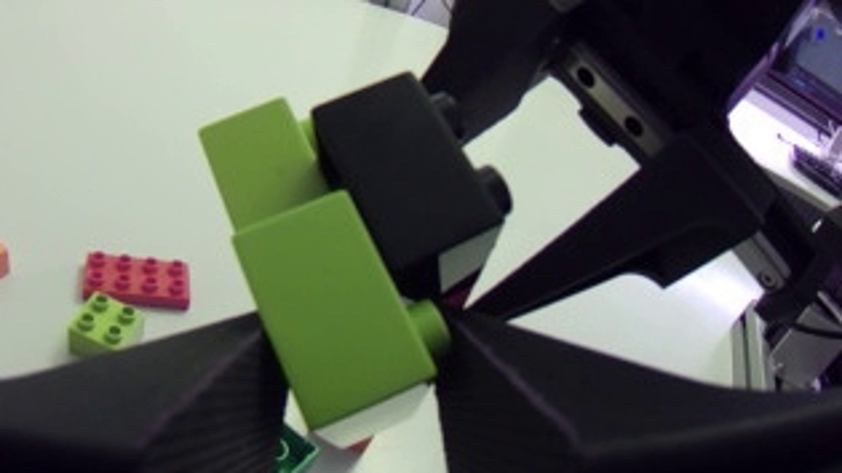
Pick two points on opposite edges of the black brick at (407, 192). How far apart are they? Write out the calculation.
True size ≈ 2.0 cm
Endpoints: (364, 220), (465, 155)
Size in pixels = sqrt((465 - 364)^2 + (220 - 155)^2) = 120 px
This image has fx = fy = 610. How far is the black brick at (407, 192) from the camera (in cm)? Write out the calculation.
Depth = focal length * true size / size in pixels = 610 * 2.0 / 120 = 10.2 cm
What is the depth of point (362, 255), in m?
0.09
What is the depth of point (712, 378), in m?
0.42
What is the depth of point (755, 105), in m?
1.71
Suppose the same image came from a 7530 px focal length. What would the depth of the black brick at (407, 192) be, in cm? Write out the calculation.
Depth = focal length * true size / size in pixels = 7530 * 2.0 / 120 = 125.5 cm
